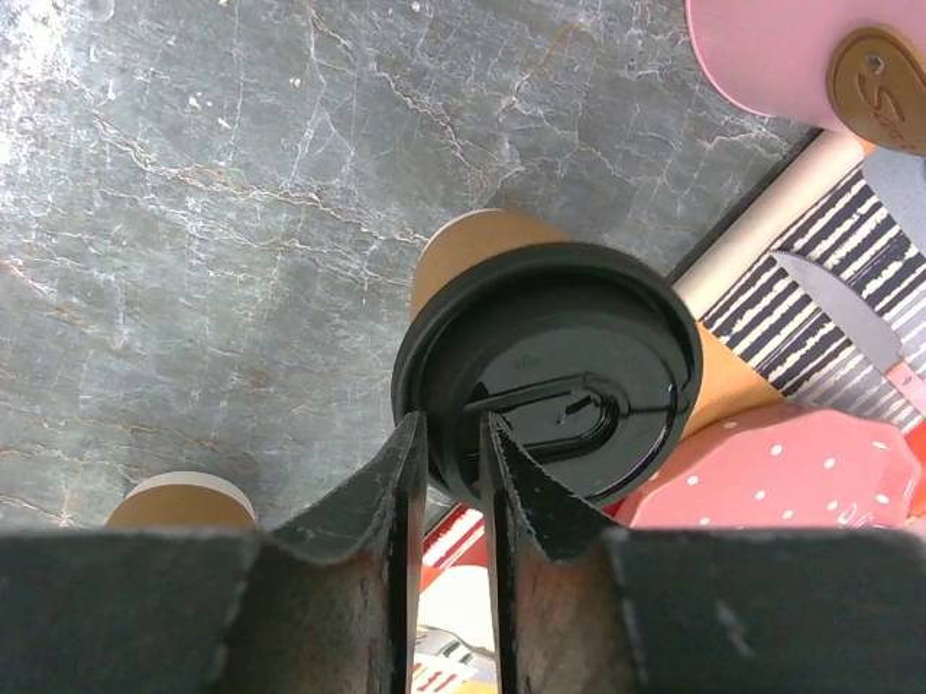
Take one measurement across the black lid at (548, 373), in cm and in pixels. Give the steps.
True size ≈ 8.4 cm
Edge pixels: (394, 375), (699, 372)
Size in the image = √((699 - 394)² + (375 - 372)²) = 305 px
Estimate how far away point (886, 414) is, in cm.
33.0
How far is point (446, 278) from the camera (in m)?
0.180
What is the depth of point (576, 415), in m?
0.152
